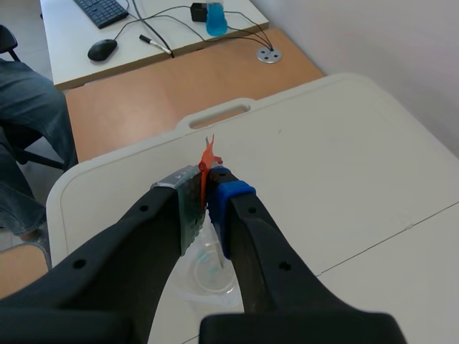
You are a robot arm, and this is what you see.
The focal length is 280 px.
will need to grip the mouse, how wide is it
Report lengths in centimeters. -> 5.9cm
